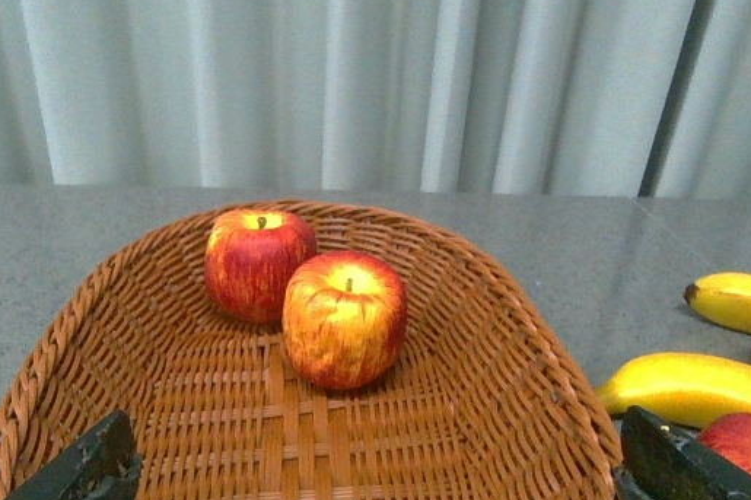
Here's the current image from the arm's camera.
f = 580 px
In screen terms, is the lengthwise banana at [738, 301] up or down from the apple basket at [436, 497]?
Options: up | down
Answer:
up
Keeping the lengthwise banana at [738, 301] still, would the gripper need to go left to be in line with it?
Options: No | Yes
Answer:
No
in the photo, which way should the gripper shift sideways to get out of the way of the apple basket at [436, 497]?
Options: right | left
Answer:
left
If the lengthwise banana at [738, 301] were pushed to the apple basket at [436, 497], would it move closer to the viewer or farther from the viewer?
Options: closer | farther
Answer:
closer
